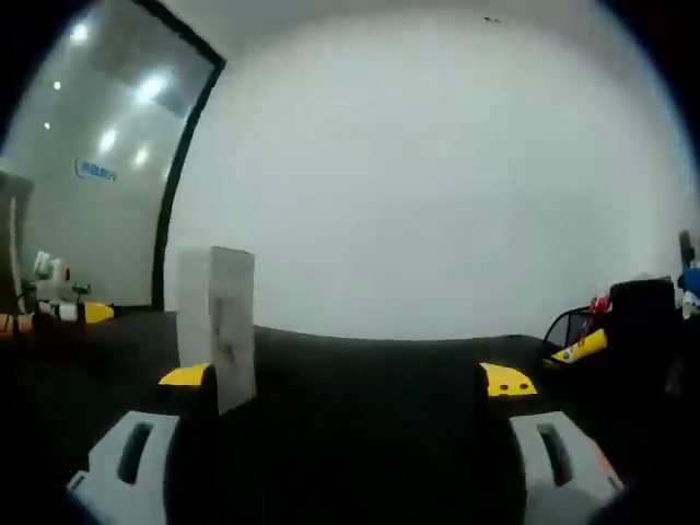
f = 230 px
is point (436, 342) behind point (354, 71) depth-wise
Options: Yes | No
No

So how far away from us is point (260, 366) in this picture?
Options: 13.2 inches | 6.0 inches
13.2 inches

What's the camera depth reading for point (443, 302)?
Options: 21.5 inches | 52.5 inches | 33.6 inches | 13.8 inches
21.5 inches

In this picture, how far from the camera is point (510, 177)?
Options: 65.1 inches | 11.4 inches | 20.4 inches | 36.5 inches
20.4 inches

